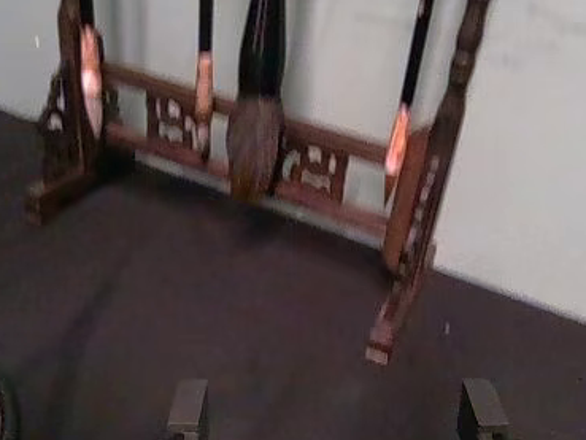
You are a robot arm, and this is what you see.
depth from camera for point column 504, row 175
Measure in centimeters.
37.3 cm

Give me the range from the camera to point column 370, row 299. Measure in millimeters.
397 mm

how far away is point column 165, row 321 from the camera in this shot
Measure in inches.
14.5 in

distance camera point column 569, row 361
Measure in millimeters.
363 mm

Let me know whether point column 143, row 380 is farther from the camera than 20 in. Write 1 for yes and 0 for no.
0

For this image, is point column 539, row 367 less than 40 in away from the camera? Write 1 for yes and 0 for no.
1

